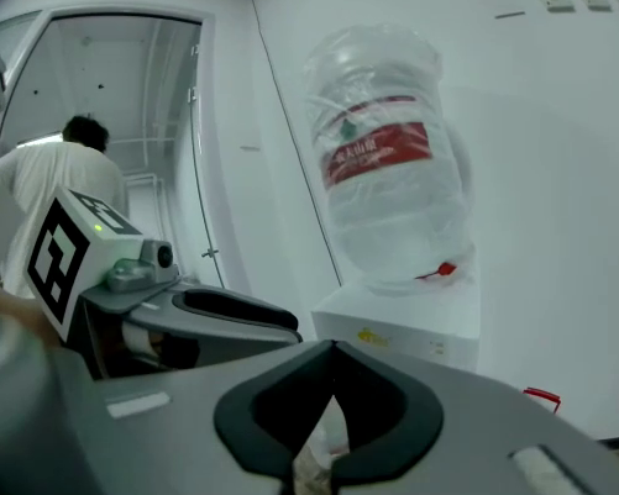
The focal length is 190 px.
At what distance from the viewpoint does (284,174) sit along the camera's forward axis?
0.740 m

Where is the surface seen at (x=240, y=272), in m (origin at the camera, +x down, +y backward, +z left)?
(0.098, -0.737, 0.279)

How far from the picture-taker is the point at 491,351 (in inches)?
12.49

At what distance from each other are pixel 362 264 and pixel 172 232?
4.365m

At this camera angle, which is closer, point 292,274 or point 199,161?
point 199,161

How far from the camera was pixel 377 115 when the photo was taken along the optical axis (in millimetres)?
214

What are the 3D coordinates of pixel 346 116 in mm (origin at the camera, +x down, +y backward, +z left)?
(-190, -236, -49)

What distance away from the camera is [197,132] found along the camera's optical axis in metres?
0.674

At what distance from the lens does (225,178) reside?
28.42 inches

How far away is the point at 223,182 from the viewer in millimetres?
715

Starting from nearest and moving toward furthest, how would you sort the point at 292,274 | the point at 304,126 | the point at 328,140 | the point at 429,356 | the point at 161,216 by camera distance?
the point at 429,356 → the point at 328,140 → the point at 304,126 → the point at 292,274 → the point at 161,216

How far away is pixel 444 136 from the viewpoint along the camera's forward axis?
218 millimetres

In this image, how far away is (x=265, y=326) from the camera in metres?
0.109

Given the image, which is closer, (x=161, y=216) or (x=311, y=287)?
(x=311, y=287)

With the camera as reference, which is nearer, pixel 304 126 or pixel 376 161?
pixel 376 161

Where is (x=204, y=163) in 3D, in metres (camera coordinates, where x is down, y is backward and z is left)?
(-0.332, -0.674, 0.423)

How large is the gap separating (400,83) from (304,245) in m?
0.612

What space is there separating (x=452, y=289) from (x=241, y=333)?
0.307m

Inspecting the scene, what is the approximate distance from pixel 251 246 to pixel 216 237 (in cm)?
14.2

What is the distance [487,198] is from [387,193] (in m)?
0.283

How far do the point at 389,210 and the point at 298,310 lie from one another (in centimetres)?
74.3

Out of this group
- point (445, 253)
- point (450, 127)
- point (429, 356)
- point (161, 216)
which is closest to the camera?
point (429, 356)

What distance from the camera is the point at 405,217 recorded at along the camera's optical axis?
235 mm
